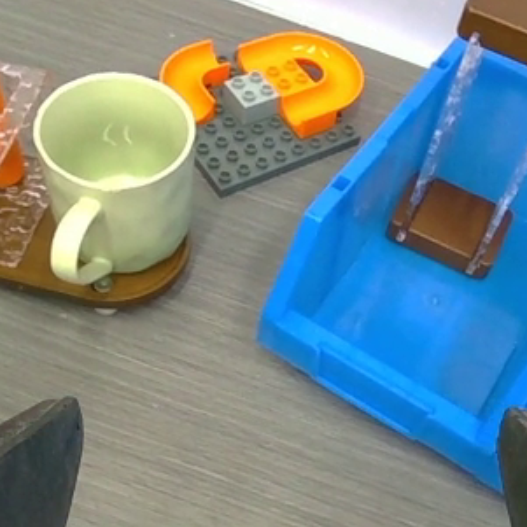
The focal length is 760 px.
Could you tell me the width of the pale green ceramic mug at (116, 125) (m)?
Around 0.076 meters.
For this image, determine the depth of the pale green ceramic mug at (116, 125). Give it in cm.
Around 46.0 centimeters.
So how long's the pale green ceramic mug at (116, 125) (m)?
Around 0.116 meters.
